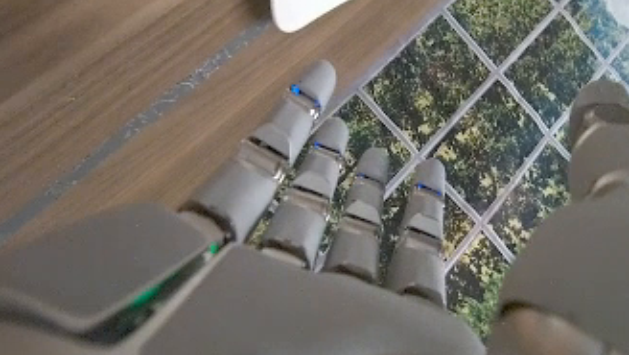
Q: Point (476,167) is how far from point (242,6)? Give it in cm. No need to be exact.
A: Somewhere around 44 centimetres.
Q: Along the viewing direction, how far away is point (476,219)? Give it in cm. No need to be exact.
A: It's roughly 61 centimetres from the lens.
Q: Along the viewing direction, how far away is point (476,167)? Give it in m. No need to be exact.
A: 0.63 metres.
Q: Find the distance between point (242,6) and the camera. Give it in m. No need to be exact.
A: Point (242,6) sits about 0.33 metres away.
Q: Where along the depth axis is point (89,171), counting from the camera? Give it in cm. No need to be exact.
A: Estimated at 34 centimetres.
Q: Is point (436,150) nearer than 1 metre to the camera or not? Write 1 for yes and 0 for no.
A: 1
